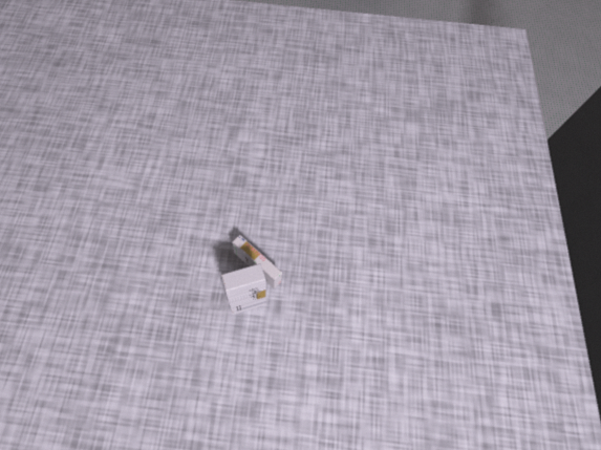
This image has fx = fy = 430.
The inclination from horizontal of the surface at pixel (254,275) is 1°.
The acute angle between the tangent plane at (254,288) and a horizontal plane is 90°.
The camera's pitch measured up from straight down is 25°.
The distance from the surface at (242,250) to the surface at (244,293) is 6cm.
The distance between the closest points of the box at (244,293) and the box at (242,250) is 1cm.
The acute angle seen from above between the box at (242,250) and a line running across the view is 41°.
